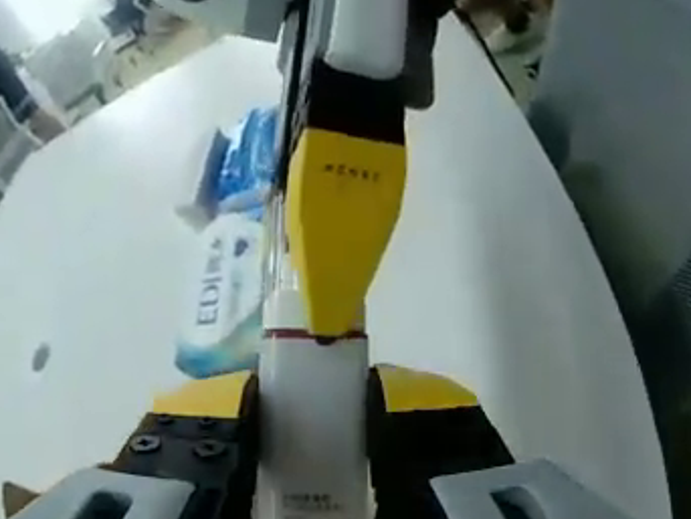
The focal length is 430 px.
> Along the viewing direction, how far away is pixel (15, 158)?
A. 999.6 cm B. 475.5 cm C. 226.2 cm D. 107.6 cm
C.
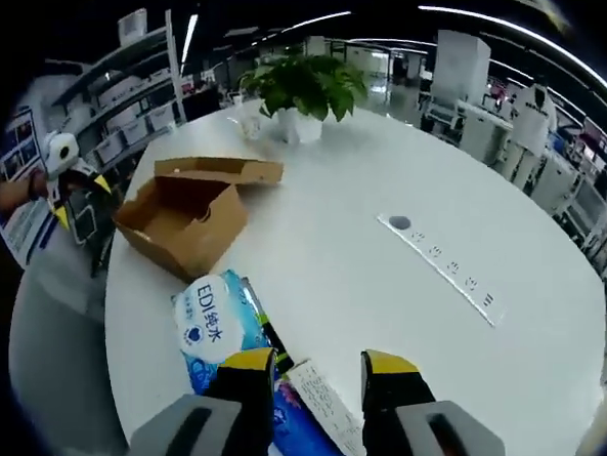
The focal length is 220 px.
> Along the viewing direction, how far away is pixel (242, 315)?
A. 30.4 cm B. 62.6 cm C. 21.2 cm D. 43.6 cm
C.
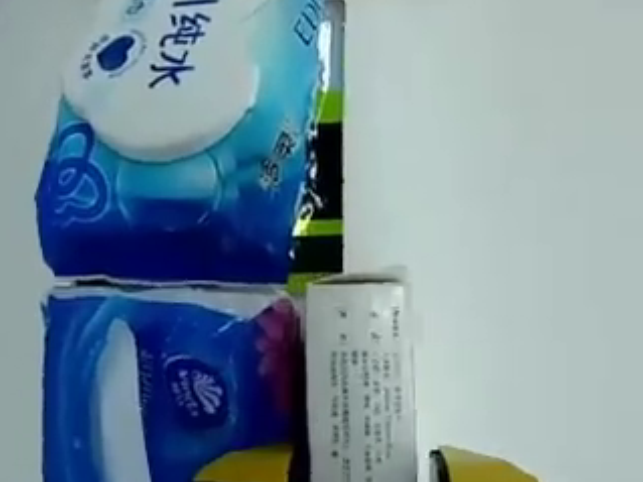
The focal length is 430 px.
> Along the viewing direction, how far away is pixel (132, 448)?
A. 9.9 cm B. 4.6 cm
A.
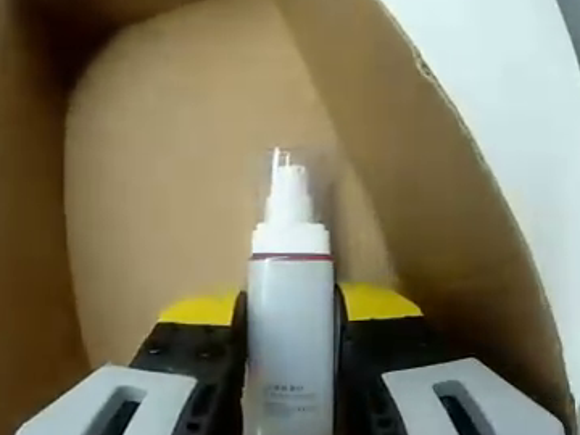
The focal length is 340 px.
> Along the viewing direction, how far away is pixel (234, 182)?
A. 1.7 cm B. 3.5 cm C. 7.2 cm D. 15.2 cm
D.
